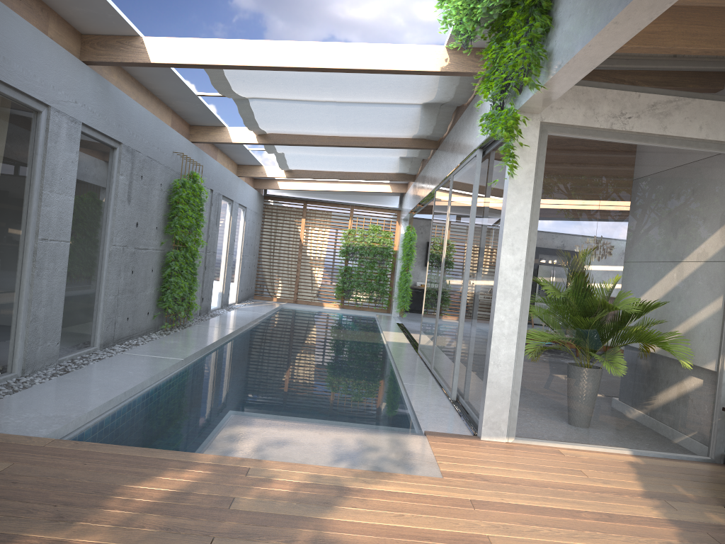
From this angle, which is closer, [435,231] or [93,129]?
[93,129]

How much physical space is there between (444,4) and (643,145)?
2123mm

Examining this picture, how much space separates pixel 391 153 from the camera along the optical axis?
11.8m

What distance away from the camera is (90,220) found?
6.99 m

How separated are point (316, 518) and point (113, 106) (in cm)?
559

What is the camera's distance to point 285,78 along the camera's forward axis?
23.8ft

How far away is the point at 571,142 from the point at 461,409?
281cm

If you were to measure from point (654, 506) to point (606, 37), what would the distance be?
2.88 m

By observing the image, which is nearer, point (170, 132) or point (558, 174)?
point (558, 174)

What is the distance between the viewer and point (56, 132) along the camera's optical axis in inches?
231

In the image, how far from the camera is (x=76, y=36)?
246 inches

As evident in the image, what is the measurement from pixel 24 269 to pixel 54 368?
1.17 metres

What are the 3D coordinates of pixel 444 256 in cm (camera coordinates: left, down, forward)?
(-111, -21, 846)

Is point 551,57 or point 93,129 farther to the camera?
point 93,129

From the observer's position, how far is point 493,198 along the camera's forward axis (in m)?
6.12

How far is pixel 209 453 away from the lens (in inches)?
162

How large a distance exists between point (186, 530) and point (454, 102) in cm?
640

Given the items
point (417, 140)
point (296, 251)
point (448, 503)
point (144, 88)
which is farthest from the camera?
point (296, 251)

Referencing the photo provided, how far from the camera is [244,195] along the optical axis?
15.5 meters

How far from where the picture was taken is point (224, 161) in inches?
525

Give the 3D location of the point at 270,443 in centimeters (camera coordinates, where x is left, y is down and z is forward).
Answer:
(66, 122, 448)

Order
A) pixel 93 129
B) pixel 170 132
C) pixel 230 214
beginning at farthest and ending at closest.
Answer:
pixel 230 214, pixel 170 132, pixel 93 129

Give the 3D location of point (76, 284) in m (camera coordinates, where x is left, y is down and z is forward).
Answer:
(3.10, 0.13, 6.79)
